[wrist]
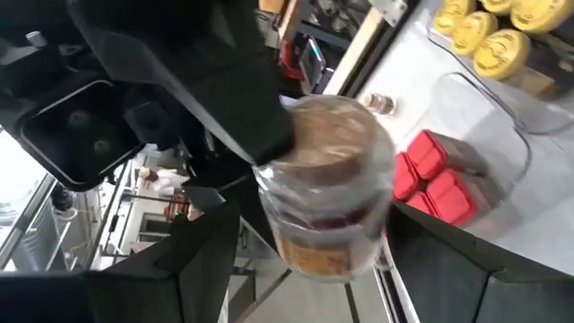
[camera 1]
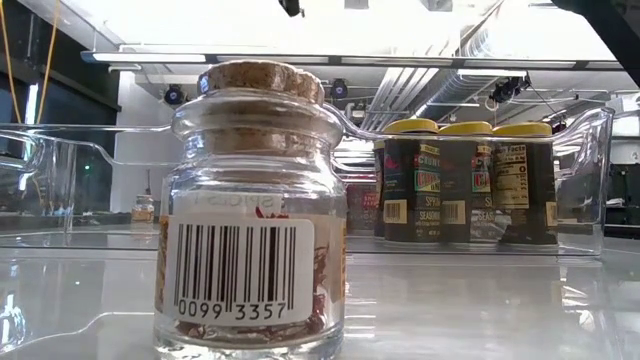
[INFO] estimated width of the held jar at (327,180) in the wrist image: 1.5 inches
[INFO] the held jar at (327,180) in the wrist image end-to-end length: 2.3 inches
